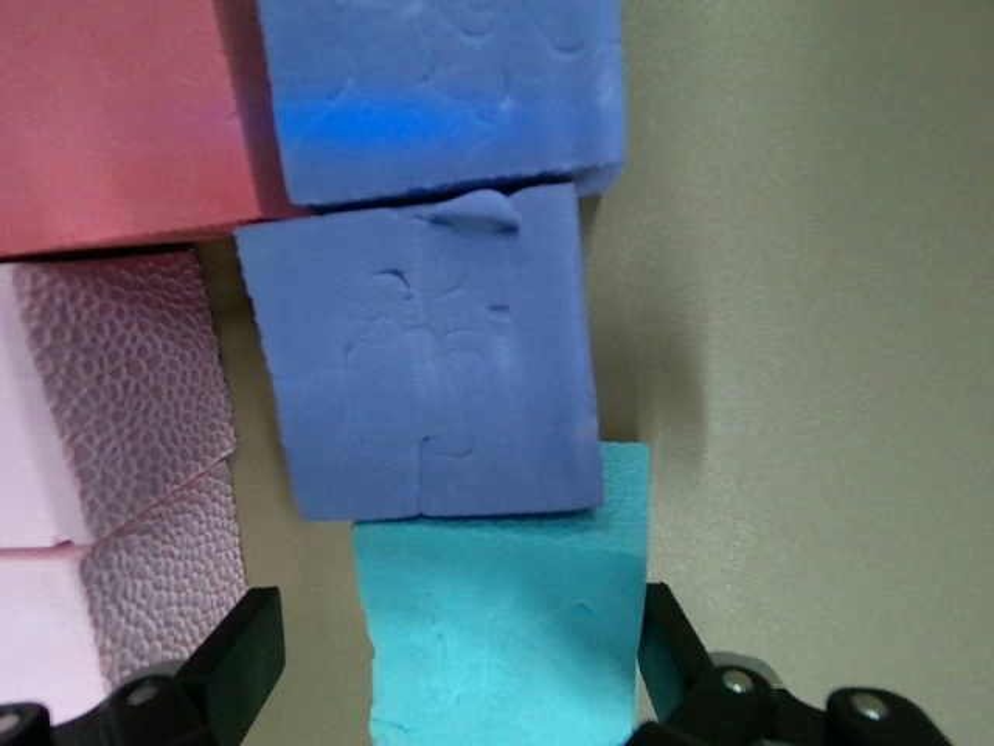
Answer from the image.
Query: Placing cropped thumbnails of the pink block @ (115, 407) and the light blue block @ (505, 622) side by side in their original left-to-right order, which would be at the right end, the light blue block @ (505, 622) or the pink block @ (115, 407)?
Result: the light blue block
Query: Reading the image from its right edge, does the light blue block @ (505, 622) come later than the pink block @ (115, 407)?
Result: no
